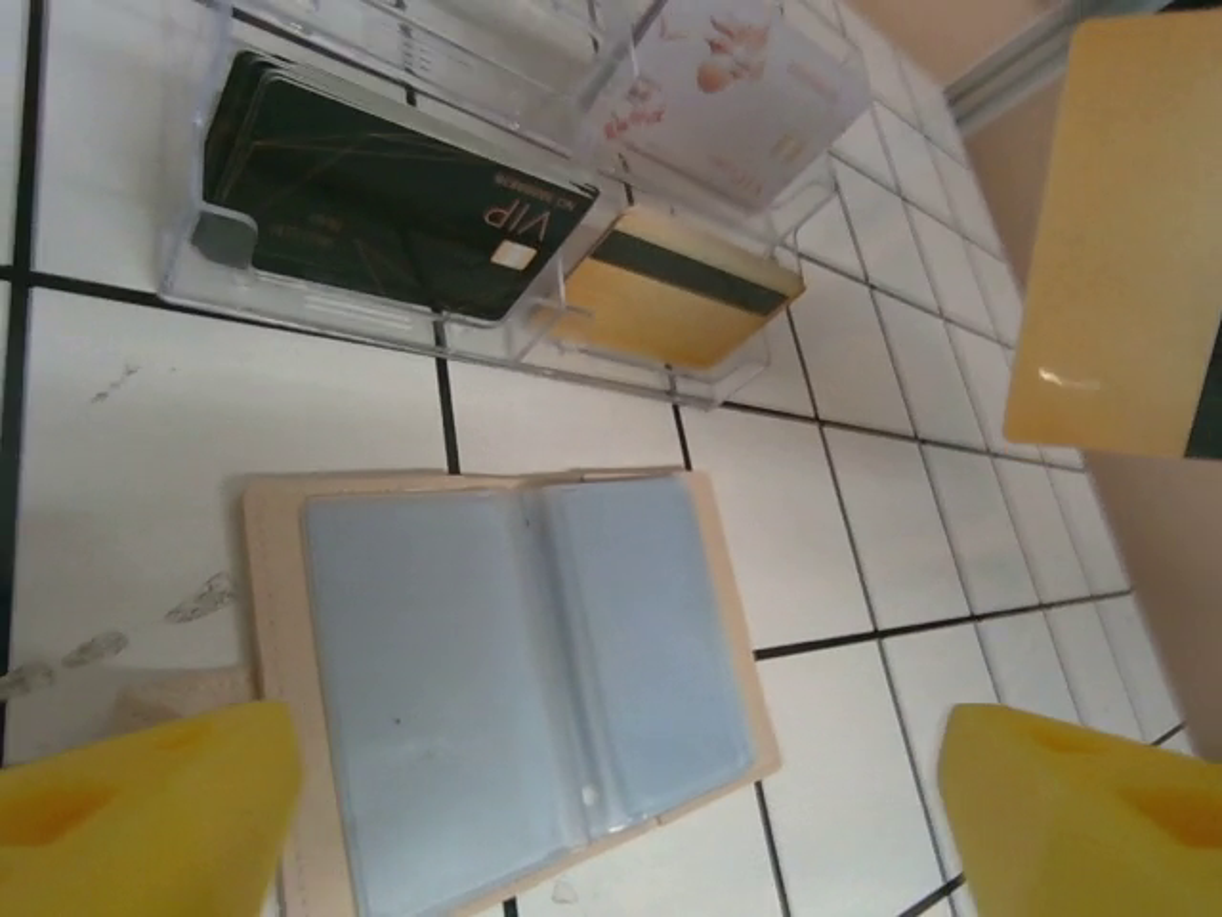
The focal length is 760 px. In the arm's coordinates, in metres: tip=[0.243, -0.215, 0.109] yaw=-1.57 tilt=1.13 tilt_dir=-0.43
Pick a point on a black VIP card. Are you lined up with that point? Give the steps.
Black VIP card: pixel (375, 205)
Going straight down, the gripper lands at: (319, 790)
Error right in the image ~ -0.023 m, ignoring height (the point only appears right of the landing spot because of the viewpoint)
Error up in the image ~ 0.126 m
Image right, in the arm's axes = (cos(yaw), sin(yaw)) = (cos(-1.57), sin(-1.57)) = (0.001, -1.000)
Image up, in the arm's axes = (-sin(yaw), cos(yaw)) = (1.000, 0.001)
Move = error right * image right + error up * image up = -0.023 * (0.001, -1.000) + 0.126 * (1.000, 0.001) = (0.126, 0.023) m
Goal = tip + move = (0.243, -0.215) + (0.126, 0.023) = (0.369, -0.192) m
Length of the move = sqrt(0.126**2 + 0.023**2) = 0.128 m
Lined up (within 0.02 m)? 0.128 >= 0.02, so no
